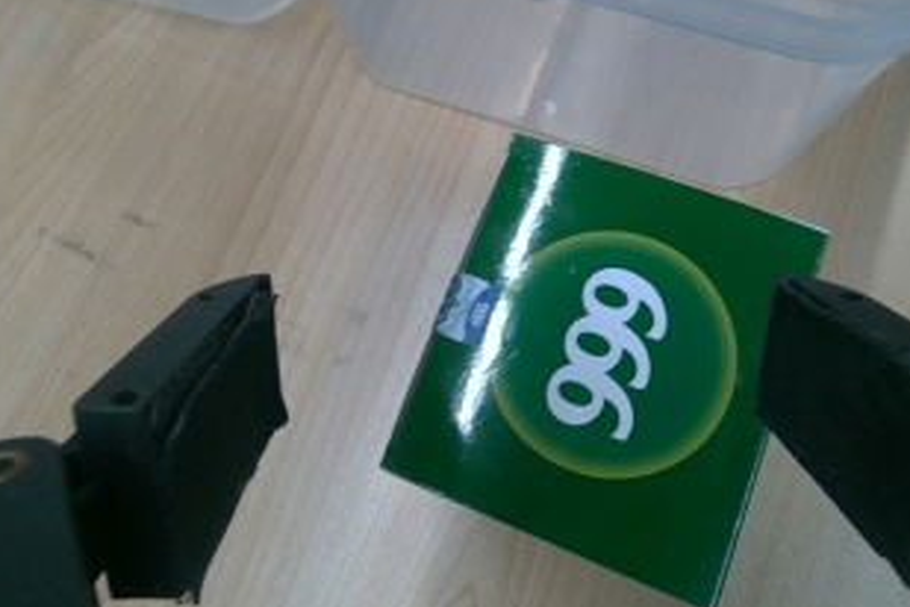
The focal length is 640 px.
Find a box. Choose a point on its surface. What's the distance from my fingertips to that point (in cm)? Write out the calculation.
Where the fingertips would meet: at (505, 316), depth ≈ 11.4 cm
Box: at (578, 425), depth ≈ 13.9 cm
Forward = object depth − fingertip depth = 13.9 − 11.4 = 2.5 cm
Right of the fingertips ≈ 1.8 cm
Down from the fingertips ≈ 2.5 cm
Total distance = √(forward² + right² + down²) = √(2.5² + 1.8² + 2.5²) = 4.0 cm
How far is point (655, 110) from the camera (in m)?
0.197
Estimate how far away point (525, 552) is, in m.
0.206
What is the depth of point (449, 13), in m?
0.186
